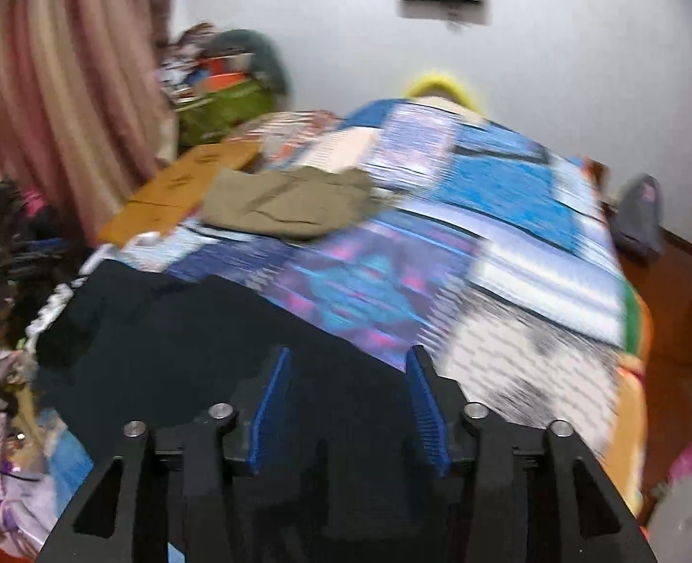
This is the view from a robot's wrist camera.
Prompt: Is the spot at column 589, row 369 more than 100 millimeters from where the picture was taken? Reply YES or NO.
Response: YES

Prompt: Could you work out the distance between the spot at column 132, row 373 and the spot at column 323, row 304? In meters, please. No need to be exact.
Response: ~0.22 meters

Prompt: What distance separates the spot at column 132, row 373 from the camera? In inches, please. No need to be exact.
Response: It's about 9 inches away.

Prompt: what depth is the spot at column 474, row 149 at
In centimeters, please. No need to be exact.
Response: I'd estimate 57 centimeters.

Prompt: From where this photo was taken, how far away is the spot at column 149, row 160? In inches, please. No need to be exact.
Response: Around 55 inches.

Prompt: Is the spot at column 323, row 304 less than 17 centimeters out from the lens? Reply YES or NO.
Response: NO

